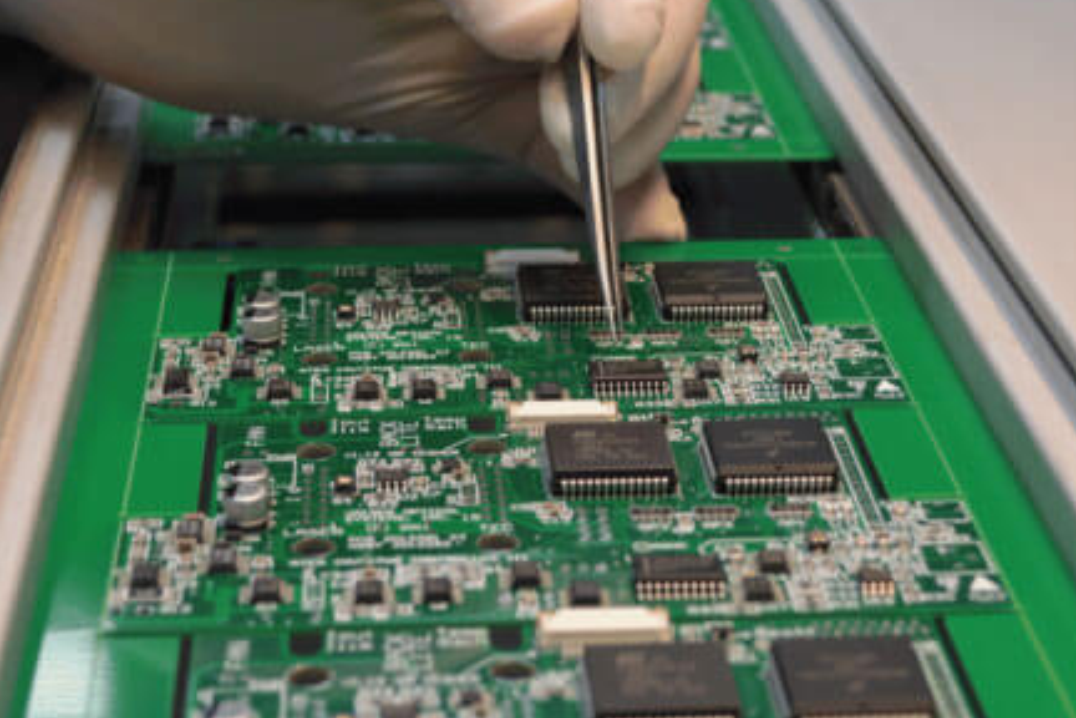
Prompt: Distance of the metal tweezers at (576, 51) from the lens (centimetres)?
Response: 50.5

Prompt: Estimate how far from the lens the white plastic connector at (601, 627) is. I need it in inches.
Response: 16.8

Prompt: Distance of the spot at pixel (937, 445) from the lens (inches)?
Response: 18.7

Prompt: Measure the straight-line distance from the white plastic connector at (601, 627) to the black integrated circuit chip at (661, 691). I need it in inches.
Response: 0.8

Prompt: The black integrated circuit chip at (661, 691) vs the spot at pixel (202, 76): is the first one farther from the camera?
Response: no

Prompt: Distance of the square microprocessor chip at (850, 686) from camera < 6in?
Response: no

